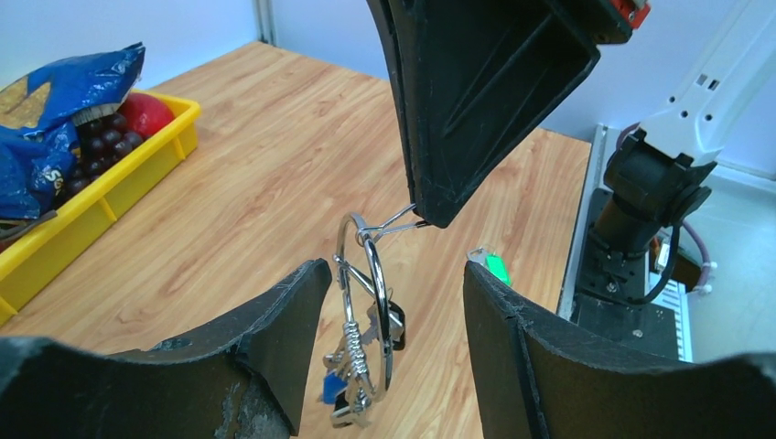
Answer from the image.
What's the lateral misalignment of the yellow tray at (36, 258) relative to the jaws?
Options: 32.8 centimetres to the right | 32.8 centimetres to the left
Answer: 32.8 centimetres to the left
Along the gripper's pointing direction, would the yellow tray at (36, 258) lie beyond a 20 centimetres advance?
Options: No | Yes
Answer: No
